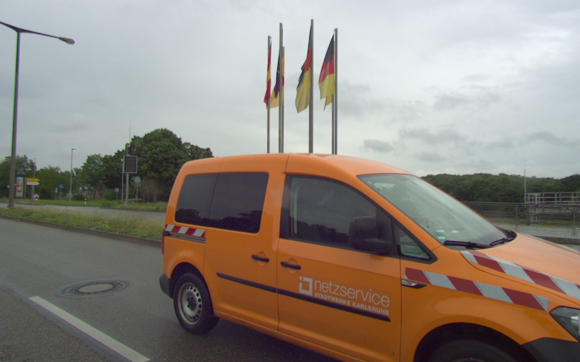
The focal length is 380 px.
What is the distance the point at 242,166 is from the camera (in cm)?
396

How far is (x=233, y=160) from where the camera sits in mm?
4113

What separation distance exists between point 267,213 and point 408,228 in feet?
5.34

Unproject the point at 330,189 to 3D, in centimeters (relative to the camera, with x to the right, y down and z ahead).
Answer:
(49, 10, 456)

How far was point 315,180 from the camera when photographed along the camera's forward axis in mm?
4694

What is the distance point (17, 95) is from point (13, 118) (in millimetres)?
1288

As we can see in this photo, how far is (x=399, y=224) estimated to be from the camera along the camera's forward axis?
3.93 meters

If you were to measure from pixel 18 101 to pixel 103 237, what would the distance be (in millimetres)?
14274

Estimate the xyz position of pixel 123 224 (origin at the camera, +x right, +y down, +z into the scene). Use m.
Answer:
(-5.36, 1.37, 12.07)

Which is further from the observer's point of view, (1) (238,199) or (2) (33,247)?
(2) (33,247)

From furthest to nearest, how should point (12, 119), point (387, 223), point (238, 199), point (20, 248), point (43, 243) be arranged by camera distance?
point (12, 119), point (43, 243), point (20, 248), point (387, 223), point (238, 199)

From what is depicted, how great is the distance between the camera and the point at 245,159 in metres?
4.31

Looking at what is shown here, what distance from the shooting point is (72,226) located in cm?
1275

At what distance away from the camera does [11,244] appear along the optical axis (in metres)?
9.41

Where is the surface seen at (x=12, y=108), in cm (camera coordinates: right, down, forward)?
(-1483, -376, 1984)

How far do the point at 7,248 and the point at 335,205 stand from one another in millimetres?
8423

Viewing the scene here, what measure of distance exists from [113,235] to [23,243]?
7.10 feet

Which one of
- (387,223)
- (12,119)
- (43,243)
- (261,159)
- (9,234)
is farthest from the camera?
(12,119)

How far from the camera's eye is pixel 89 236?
11.0 metres

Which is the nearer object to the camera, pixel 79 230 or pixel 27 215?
pixel 79 230

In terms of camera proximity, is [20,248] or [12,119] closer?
[20,248]

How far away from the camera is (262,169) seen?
13.2ft

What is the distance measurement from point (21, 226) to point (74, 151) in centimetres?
5059
